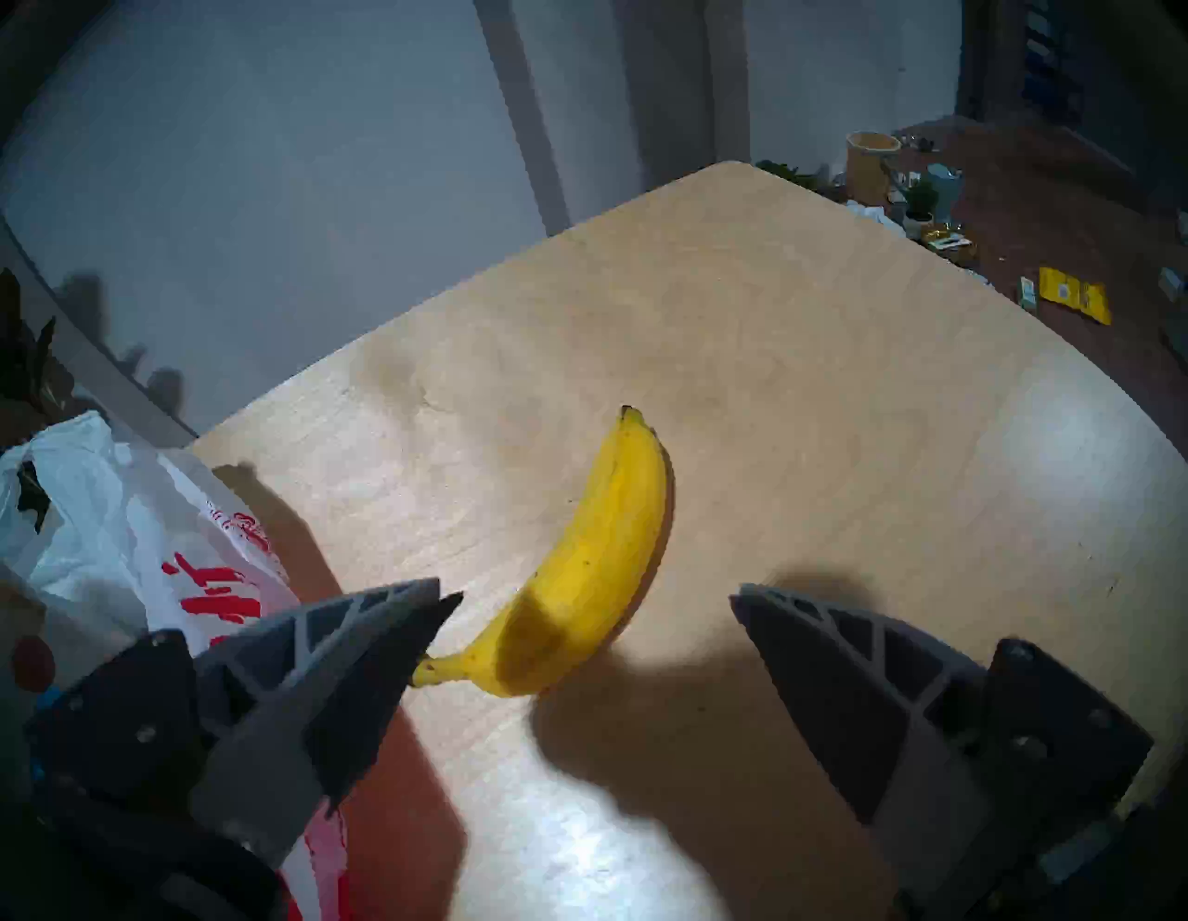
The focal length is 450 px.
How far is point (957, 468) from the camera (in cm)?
18.2
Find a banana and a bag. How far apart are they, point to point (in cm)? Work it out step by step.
Banana: at (558, 619), depth ≈ 15.4 cm
Bag: at (142, 545), depth ≈ 14.9 cm
Offset in the image plane ≈ 16.9 cm
Depth offset = 15.4 - 14.9 = 0.5 cm
Total distance = √(offset in the image plane² + depth offset²) = √(16.9² + 0.5²) = 16.9 cm
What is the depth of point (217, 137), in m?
0.861
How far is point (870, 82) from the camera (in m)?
1.431
